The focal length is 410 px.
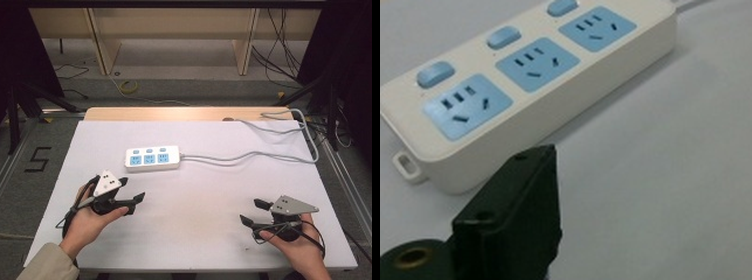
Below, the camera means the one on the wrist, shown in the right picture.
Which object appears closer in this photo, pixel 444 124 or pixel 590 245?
pixel 590 245

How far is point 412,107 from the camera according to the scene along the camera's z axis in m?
0.216

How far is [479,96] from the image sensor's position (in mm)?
212

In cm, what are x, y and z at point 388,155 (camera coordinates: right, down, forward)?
(-9.3, 0.9, 24.0)

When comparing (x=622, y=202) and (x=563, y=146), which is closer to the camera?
(x=622, y=202)

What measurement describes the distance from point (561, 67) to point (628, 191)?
2.88 inches

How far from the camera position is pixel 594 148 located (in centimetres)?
21.9

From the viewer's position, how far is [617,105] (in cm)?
23.6

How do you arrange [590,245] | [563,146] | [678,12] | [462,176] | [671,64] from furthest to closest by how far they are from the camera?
1. [678,12]
2. [671,64]
3. [563,146]
4. [462,176]
5. [590,245]

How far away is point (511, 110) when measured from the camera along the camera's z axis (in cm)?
20.2

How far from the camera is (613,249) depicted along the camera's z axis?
0.586 ft

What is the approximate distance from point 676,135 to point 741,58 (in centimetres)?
7.9

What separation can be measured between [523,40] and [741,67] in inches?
5.25

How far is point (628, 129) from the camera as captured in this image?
0.223 metres

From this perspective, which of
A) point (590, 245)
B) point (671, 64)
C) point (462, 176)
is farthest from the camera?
point (671, 64)

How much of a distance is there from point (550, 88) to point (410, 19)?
0.580 ft

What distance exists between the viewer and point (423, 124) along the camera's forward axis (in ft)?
0.677

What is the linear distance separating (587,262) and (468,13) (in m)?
0.226

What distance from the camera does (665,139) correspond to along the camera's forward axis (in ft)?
0.701

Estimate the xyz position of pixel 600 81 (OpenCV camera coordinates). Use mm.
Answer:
(20, -32, 225)

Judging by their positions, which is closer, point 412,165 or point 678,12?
point 412,165

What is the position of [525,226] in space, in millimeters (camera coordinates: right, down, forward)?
(-7, 17, 80)

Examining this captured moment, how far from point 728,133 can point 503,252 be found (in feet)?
0.557
